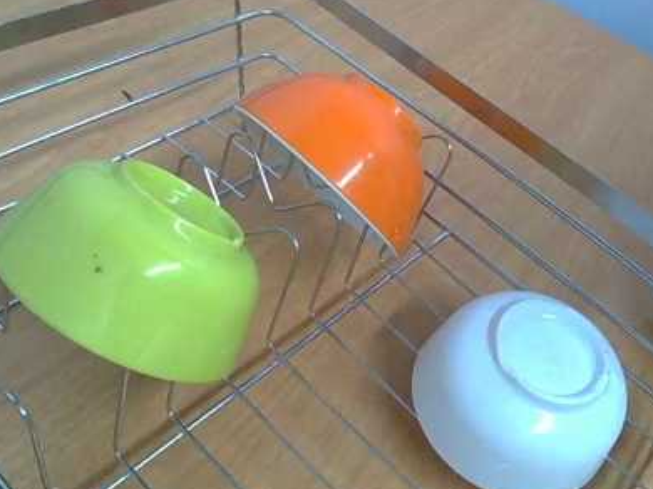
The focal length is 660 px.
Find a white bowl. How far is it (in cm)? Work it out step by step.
Position in the image: (519, 384)
Edges: (447, 321), (596, 470)
Size in the image = sqrt((596 - 447)**2 + (470 - 321)**2) = 211 px
Actual size ~ 10.2 cm
Distance = focal length * actual size / size in the image = 660 * 10.2 / 211 = 31.9 cm
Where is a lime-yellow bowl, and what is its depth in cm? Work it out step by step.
Position in the image: (118, 253)
Edges: (21, 203), (248, 325)
Size in the image = sqrt((248 - 21)**2 + (325 - 203)**2) = 258 px
Actual size ~ 10.1 cm
Distance = focal length * actual size / size in the image = 660 * 10.1 / 258 = 25.8 cm
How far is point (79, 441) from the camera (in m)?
0.314
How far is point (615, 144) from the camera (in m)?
0.574
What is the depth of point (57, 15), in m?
0.326
